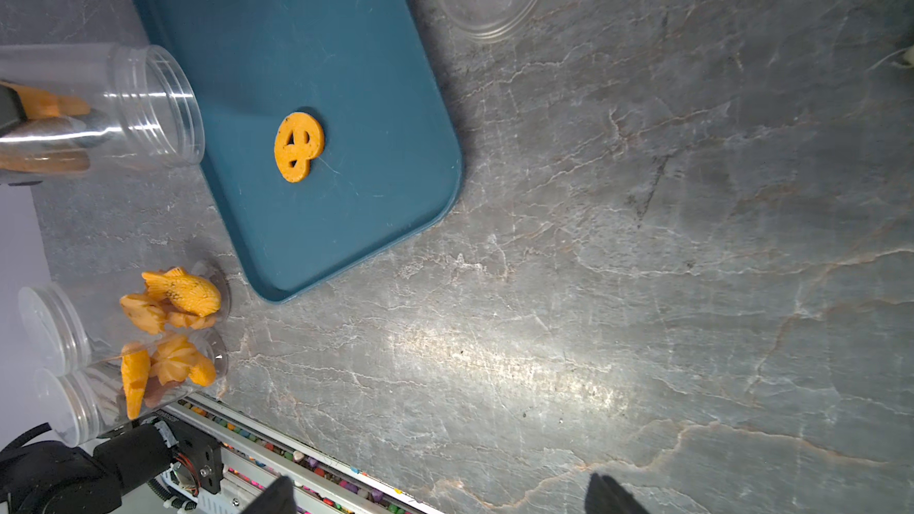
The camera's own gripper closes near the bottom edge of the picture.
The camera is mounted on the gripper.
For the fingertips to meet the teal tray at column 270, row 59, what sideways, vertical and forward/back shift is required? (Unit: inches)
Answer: 5.1 in to the left, 4.9 in up, 9.6 in forward
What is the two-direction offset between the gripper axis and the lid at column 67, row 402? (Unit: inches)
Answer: 11.2 in to the left, 3.6 in down
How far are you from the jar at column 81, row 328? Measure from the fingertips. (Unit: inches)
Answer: about 11.9 in
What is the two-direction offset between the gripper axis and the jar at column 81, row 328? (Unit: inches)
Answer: 10.3 in to the left, 1.6 in down
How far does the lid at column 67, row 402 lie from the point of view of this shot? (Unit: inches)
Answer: about 10.3 in
